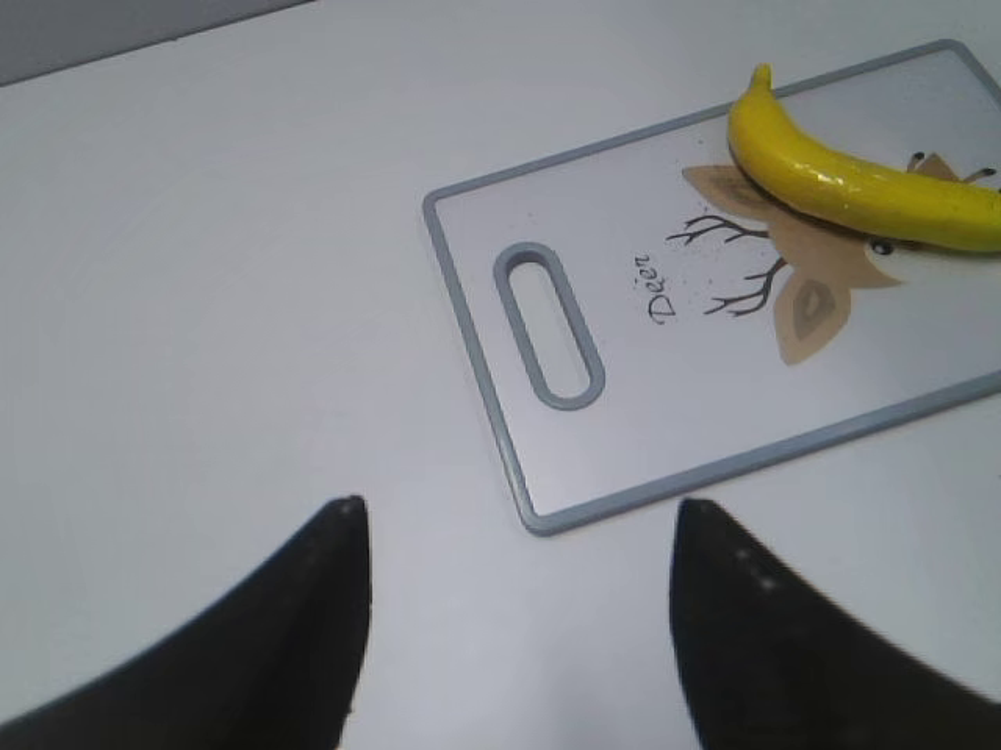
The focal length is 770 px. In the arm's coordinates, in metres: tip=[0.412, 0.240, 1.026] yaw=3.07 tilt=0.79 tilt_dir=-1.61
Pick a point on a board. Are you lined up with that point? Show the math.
Board: at (626, 407)
Where the gripper would land if lowered straight down: (526, 657)
Error right in the image ~ 0.051 m
Error up in the image ~ 0.121 m
Image right, in the arm's axes = (cos(yaw), sin(yaw)) = (cos(3.07), sin(3.07)) = (-0.997, 0.072)
Image up, in the arm's axes = (-sin(yaw), cos(yaw)) = (-0.072, -0.997)
Move = error right * image right + error up * image up = 0.051 * (-0.997, 0.072) + 0.121 * (-0.072, -0.997) = (-0.060, -0.117) m
New position = tip + move = (0.412, 0.240) + (-0.060, -0.117) = (0.352, 0.123) m
Length of the move = sqrt((-0.060)**2 + (-0.117)**2) = 0.131 m
Lined up (within 0.02 m)? 0.131 >= 0.02, so no
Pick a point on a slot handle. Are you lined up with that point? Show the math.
Slot handle: at (548, 324)
Where the gripper would land if lowered straight down: (526, 657)
Error right in the image ~ 0.012 m
Error up in the image ~ 0.173 m
Image right, in the arm's axes = (cos(yaw), sin(yaw)) = (cos(3.07), sin(3.07)) = (-0.997, 0.072)
Image up, in the arm's axes = (-sin(yaw), cos(yaw)) = (-0.072, -0.997)
Move = error right * image right + error up * image up = 0.012 * (-0.997, 0.072) + 0.173 * (-0.072, -0.997) = (-0.024, -0.172) m
New position = tip + move = (0.412, 0.240) + (-0.024, -0.172) = (0.388, 0.068) m
Length of the move = sqrt((-0.024)**2 + (-0.172)**2) = 0.174 m
Lined up (within 0.02 m)? 0.174 >= 0.02, so no
